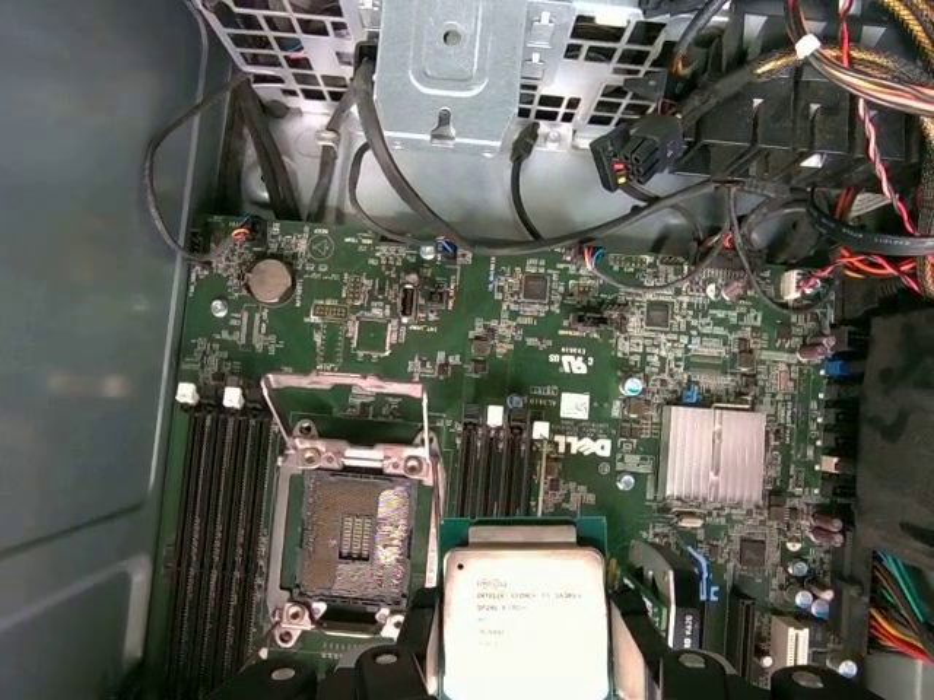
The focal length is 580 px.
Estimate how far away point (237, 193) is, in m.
0.29
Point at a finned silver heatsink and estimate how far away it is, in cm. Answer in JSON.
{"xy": [711, 445], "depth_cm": 26.1}
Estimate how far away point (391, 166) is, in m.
0.21
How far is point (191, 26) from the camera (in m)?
0.25
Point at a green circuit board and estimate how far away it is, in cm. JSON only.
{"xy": [511, 334], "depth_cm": 26.9}
